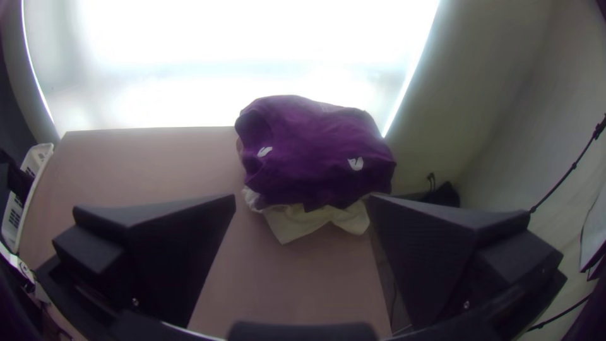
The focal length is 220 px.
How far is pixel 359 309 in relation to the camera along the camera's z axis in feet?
1.117

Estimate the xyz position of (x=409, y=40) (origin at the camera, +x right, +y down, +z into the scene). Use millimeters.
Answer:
(376, -372, 641)

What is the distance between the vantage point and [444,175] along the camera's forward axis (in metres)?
1.349

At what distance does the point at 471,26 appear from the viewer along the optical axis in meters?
0.579

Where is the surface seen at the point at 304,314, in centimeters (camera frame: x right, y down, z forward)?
(0.2, 33.0, 32.9)

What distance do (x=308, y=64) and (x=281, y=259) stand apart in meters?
0.583

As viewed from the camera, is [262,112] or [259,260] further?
[262,112]

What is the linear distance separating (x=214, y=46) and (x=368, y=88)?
0.569 m

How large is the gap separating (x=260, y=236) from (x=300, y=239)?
0.089 m

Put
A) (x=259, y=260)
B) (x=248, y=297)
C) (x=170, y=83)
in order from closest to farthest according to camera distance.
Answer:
(x=248, y=297), (x=259, y=260), (x=170, y=83)

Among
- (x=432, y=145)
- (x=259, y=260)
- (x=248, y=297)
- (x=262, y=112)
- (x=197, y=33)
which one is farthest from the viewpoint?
(x=432, y=145)

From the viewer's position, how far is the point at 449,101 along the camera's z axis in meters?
0.864

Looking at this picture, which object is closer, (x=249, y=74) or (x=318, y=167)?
(x=318, y=167)

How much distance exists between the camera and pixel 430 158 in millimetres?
1172

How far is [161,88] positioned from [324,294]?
2.677 ft

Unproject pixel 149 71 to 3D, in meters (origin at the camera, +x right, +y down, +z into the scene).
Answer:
(-0.550, -0.263, 0.597)

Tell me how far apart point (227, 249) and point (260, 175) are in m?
0.188

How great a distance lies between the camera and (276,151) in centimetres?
41.5

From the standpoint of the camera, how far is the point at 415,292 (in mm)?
60

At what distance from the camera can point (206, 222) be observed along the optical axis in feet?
0.248

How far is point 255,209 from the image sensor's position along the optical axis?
1.437 ft

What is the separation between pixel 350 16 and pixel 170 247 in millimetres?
701

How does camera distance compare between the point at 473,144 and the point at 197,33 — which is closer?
the point at 197,33
